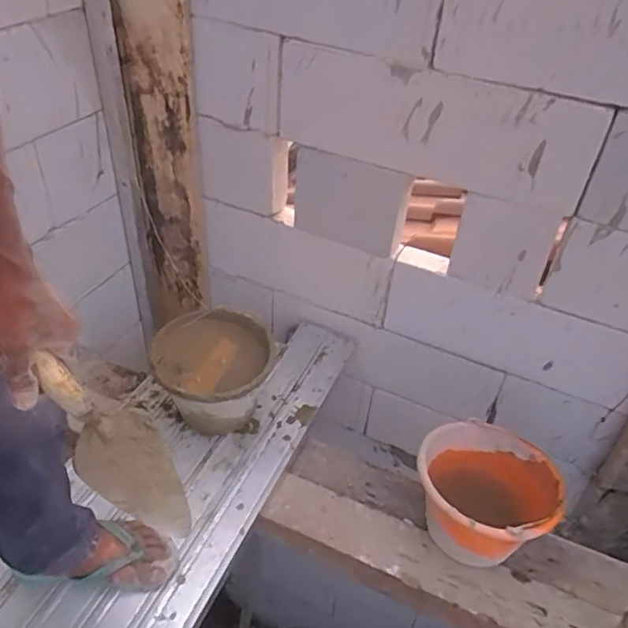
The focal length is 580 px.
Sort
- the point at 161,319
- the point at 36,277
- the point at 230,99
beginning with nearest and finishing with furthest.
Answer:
the point at 36,277 < the point at 230,99 < the point at 161,319

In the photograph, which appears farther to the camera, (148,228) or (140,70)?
(148,228)

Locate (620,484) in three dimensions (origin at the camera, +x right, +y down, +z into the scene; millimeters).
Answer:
(671, 372, 1261)

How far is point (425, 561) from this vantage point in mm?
1003

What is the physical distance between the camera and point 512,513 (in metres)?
1.025

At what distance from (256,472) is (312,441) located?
15.7cm

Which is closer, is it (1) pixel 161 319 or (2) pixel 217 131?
(2) pixel 217 131

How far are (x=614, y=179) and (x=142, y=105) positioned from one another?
0.969 metres

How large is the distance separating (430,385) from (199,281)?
2.137ft

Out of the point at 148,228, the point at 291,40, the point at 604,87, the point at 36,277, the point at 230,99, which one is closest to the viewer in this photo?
the point at 36,277

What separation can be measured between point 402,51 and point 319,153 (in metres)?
0.267

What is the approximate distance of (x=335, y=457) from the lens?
1.201m

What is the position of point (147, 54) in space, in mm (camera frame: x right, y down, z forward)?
(-347, -541, 1202)

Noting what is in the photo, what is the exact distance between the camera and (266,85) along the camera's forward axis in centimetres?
116.5

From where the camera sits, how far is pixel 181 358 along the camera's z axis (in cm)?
112.6

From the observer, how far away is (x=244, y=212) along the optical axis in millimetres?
1350

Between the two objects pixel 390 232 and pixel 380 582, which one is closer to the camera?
pixel 380 582

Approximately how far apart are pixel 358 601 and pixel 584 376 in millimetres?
1379

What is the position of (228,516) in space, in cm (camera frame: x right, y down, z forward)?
(-15.4, 36.4, 103.5)

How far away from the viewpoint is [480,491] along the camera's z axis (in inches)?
42.49

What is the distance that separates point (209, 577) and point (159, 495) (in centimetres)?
42.3

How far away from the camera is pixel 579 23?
932 mm

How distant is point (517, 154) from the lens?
102.7 centimetres
